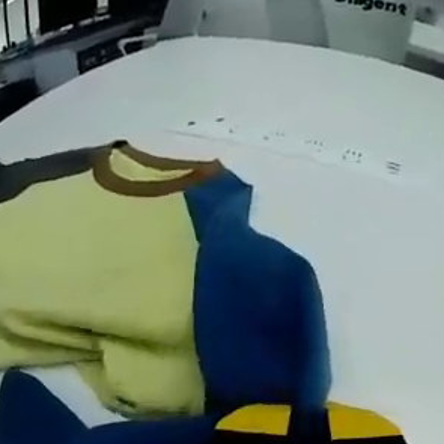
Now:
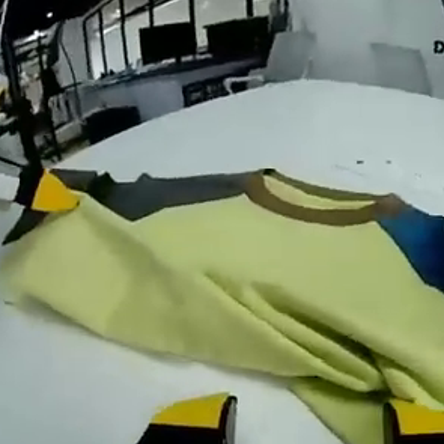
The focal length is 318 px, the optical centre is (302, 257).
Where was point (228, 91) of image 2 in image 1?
[122, 52]
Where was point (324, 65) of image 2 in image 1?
[220, 17]
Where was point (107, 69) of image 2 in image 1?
[9, 42]
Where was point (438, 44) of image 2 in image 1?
out of view
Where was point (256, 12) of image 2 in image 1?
out of view
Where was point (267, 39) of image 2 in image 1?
out of view
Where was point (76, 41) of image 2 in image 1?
out of view
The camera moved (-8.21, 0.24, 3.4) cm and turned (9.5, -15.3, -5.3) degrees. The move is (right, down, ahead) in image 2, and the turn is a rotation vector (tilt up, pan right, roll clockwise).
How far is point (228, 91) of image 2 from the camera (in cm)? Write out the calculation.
In image 1: (122, 52)
Lens distortion: too large to triangulate
Depth ≈ 192.3 cm
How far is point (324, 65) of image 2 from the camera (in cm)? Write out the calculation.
In image 1: (220, 17)
Lens distortion: too large to triangulate
Depth ≈ 211.7 cm
